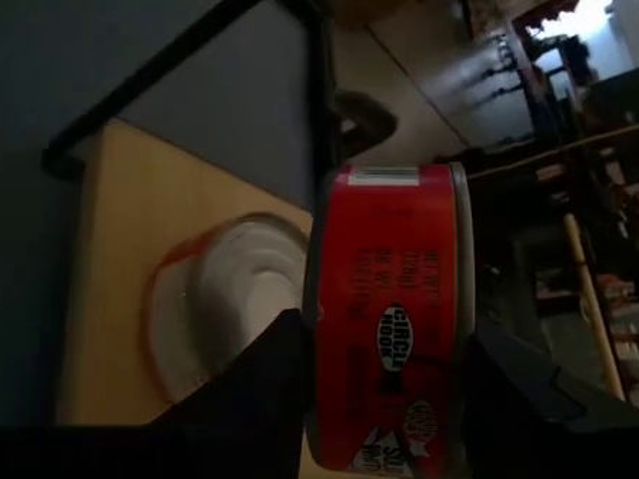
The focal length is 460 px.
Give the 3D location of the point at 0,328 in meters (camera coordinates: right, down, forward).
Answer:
(-0.118, 0.033, 0.172)

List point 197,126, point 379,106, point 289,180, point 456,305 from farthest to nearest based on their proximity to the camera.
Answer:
point 379,106 → point 289,180 → point 197,126 → point 456,305

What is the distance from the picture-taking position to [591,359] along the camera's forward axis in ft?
7.798

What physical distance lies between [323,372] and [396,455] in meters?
0.023

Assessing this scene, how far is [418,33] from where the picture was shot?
340.1 centimetres

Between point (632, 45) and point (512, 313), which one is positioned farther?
point (632, 45)

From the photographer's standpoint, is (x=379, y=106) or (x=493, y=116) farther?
(x=493, y=116)

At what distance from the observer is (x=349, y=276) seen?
0.091 meters

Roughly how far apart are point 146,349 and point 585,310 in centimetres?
245.8

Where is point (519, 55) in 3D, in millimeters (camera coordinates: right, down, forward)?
(1599, -1473, 3700)

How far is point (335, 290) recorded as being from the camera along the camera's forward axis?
9.1cm

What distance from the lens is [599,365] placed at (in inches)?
90.71

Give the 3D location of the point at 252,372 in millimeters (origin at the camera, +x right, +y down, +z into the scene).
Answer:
(-10, 20, 71)

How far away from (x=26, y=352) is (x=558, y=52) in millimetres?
4101

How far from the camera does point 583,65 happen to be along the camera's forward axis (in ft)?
11.253

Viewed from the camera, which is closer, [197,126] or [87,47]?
[87,47]

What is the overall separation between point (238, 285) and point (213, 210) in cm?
6.0

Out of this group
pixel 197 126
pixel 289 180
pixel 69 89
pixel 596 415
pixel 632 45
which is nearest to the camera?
pixel 596 415

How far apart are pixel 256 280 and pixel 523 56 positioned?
4143 millimetres

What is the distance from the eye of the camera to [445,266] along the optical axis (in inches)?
3.54

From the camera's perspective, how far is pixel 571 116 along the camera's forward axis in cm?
248.2

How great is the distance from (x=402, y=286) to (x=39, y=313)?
160 mm

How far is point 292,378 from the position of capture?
0.075 m
